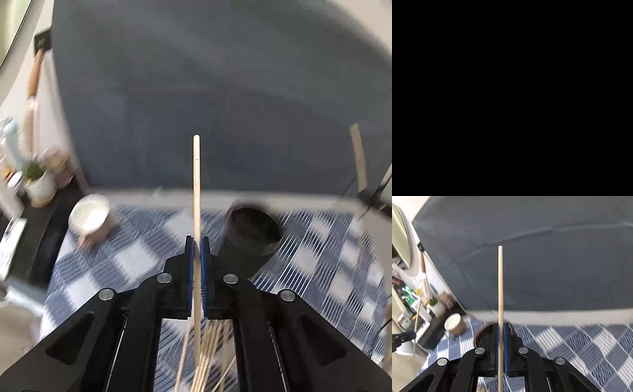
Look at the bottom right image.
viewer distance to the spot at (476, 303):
61.2 centimeters
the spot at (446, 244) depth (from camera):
41.7 centimeters
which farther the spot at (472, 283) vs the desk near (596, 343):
the spot at (472, 283)
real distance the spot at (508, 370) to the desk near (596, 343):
37.8 centimeters
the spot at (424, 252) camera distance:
49.6 centimeters
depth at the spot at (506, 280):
44.3 centimeters
